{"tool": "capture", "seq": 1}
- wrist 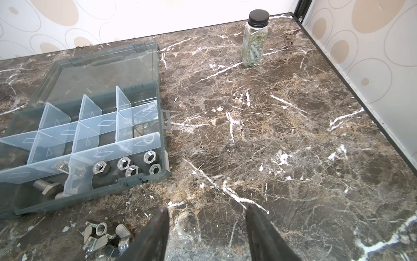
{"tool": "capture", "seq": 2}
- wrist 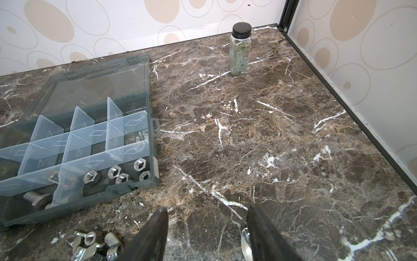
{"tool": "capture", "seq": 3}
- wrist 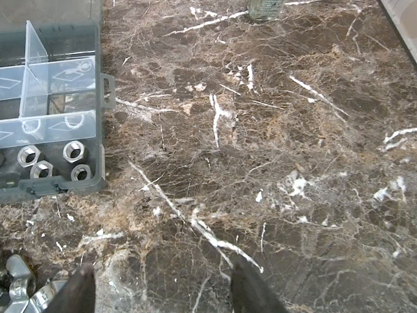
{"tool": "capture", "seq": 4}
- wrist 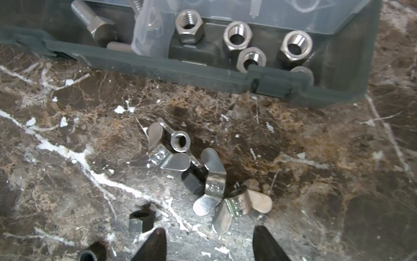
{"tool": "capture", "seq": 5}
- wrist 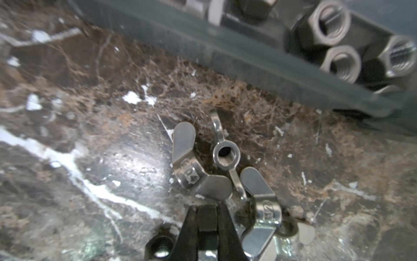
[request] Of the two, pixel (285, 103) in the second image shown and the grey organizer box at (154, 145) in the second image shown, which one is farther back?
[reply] pixel (285, 103) in the second image shown
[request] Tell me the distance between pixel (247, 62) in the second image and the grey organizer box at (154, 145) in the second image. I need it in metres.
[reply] 0.297 meters
